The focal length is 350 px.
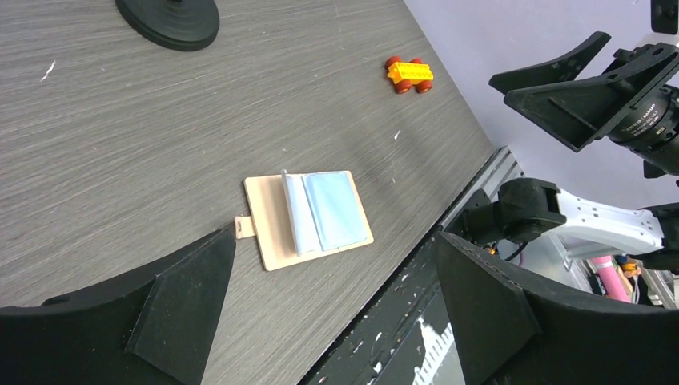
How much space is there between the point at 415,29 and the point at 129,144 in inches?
24.71

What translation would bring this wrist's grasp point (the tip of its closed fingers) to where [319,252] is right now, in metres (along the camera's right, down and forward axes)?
(-0.021, 0.050, 0.257)

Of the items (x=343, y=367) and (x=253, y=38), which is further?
(x=253, y=38)

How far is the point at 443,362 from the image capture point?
0.468 metres

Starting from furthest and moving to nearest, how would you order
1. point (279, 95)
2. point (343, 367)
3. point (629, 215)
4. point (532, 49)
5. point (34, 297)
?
point (532, 49) → point (629, 215) → point (279, 95) → point (343, 367) → point (34, 297)

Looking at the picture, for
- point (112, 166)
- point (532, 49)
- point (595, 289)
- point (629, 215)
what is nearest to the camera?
point (112, 166)

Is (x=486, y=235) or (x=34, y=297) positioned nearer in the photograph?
(x=34, y=297)

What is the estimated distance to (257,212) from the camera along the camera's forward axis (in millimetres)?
377

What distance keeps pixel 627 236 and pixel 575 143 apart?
30.4cm

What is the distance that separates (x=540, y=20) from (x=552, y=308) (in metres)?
0.750

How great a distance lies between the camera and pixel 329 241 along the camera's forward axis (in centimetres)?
41.5

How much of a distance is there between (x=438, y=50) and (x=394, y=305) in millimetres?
587

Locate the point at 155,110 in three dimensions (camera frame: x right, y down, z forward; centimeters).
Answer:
(-18.8, -8.5, 35.1)

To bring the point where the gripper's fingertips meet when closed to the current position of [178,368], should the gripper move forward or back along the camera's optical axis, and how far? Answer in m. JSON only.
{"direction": "back", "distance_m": 0.051}

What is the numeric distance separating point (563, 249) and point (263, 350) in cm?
75.3

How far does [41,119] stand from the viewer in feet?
0.954

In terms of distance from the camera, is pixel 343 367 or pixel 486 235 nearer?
pixel 343 367

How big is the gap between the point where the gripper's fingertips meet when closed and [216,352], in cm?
23.3

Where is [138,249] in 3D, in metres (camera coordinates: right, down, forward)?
(-0.176, 0.050, 0.302)

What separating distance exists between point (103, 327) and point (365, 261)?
1.297ft

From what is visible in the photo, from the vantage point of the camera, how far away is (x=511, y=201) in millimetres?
502

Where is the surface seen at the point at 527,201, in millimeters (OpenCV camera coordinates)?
(267, 12, 488)

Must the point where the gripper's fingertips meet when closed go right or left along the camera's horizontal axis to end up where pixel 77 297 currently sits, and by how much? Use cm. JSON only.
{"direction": "left", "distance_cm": 5.5}

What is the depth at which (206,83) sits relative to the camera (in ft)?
1.298

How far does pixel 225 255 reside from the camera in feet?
0.452

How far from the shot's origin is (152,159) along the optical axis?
0.334m

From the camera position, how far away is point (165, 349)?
0.297ft
